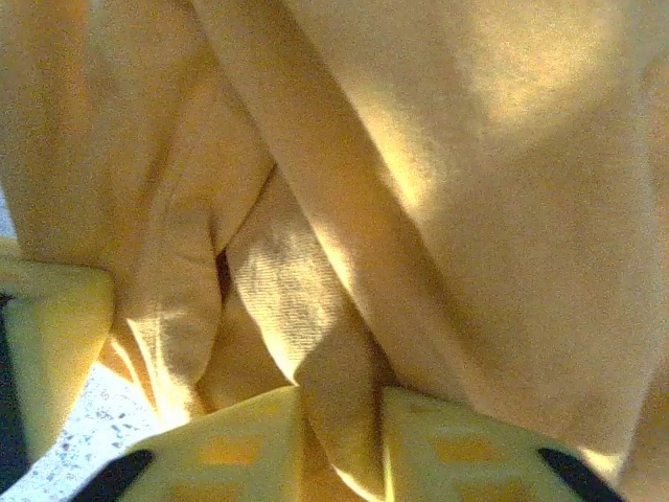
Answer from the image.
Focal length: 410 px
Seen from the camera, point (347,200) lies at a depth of 3.2 inches.
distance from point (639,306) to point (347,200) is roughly 2.7 inches
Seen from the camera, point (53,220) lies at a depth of 3.6 inches.
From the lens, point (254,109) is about 3.2 inches away.
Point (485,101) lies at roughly 3.0 inches from the camera.
